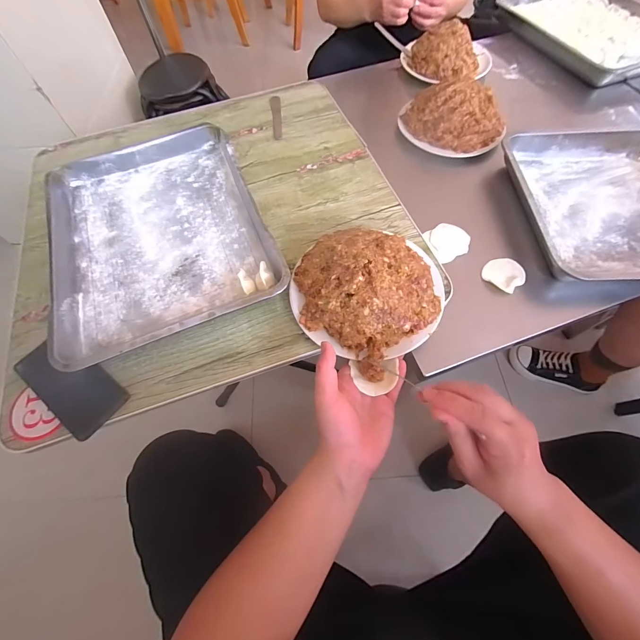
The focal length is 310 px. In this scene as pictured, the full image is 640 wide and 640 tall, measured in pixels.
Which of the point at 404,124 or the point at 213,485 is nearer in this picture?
the point at 213,485

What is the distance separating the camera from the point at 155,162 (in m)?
0.622

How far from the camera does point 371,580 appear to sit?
75.4 cm

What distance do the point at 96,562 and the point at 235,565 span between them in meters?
1.250

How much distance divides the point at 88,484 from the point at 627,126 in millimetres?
1922

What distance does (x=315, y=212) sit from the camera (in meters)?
0.555

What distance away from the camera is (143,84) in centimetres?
127.1

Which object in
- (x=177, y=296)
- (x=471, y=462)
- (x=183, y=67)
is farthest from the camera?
(x=183, y=67)

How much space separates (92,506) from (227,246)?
4.076 feet

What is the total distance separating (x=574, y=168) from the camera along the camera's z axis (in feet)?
2.057

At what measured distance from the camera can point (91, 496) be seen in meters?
1.159

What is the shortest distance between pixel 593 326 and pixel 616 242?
27.62 inches

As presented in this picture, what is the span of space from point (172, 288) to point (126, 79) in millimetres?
1366

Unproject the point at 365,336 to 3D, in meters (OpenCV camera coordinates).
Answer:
(0.058, 0.021, 0.395)

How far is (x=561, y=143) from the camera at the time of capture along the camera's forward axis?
2.032ft

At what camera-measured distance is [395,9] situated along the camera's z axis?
86.3 centimetres

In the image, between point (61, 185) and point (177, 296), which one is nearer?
point (177, 296)

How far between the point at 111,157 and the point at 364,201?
0.486m

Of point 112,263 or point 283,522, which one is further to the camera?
point 112,263

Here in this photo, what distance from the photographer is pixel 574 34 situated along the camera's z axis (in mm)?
857

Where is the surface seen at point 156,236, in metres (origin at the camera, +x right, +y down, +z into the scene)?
(-0.288, -0.147, 0.549)

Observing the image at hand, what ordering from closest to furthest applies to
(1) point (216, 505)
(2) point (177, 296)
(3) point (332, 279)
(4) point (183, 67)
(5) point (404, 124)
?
(3) point (332, 279)
(2) point (177, 296)
(1) point (216, 505)
(5) point (404, 124)
(4) point (183, 67)

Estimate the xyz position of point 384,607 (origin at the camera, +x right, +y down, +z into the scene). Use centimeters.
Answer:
(9.2, 40.7, 44.1)
